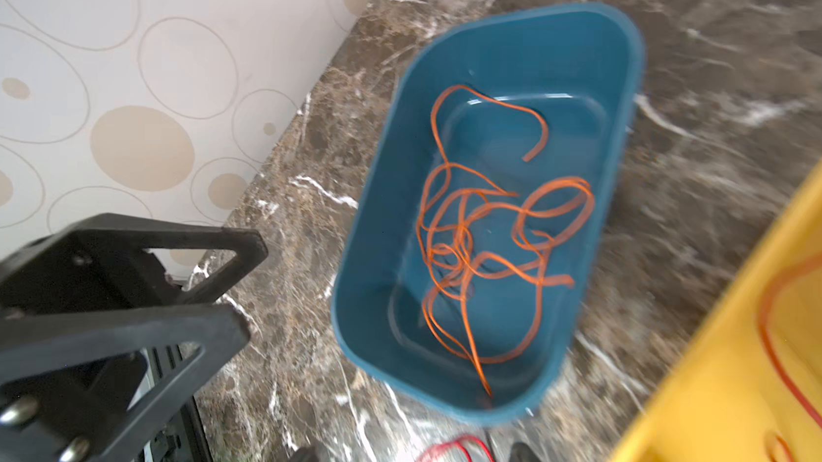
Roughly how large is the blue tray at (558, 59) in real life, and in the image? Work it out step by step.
Physical size ≈ 24.3 cm
Edge pixels: (426, 404), (539, 8)
Size in pixels = √((539 - 426)² + (404 - 8)²) = 412 px
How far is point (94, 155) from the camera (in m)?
0.39
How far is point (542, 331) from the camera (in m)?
0.22
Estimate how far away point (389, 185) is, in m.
0.27
